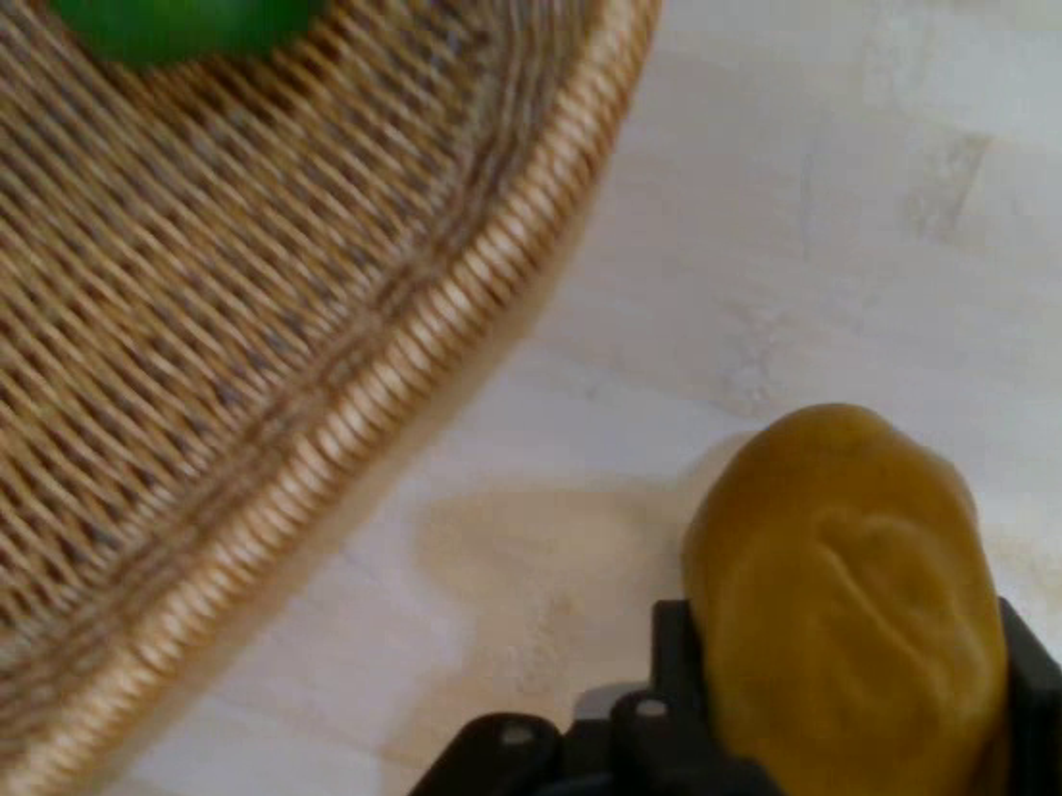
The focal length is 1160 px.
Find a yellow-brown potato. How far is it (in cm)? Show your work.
Location: (847, 614)
Opposite edges: (704, 668), (997, 601)
Apparent size = √((997 - 704)² + (668 - 601)²) = 301 px
Real size ≈ 4.1 cm
Distance from the camera = focal length · real size / apparent size = 1160 · 4.1 / 301 = 15.8 cm
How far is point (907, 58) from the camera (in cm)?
25.2
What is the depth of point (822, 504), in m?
0.167
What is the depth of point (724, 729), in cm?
15.8
